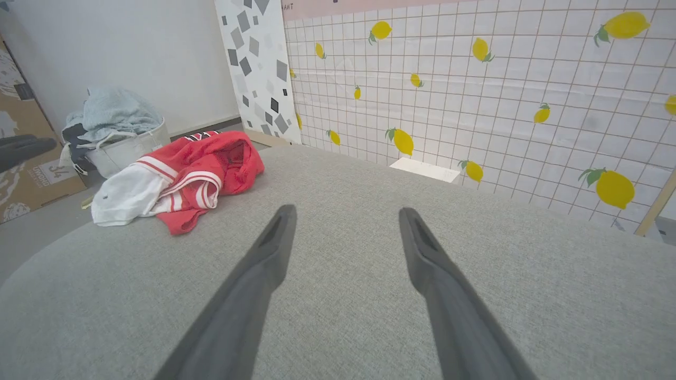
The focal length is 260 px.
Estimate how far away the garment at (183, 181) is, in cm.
33.7
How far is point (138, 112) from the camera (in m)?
1.128
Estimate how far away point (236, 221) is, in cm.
30.2
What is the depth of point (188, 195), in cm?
32.2
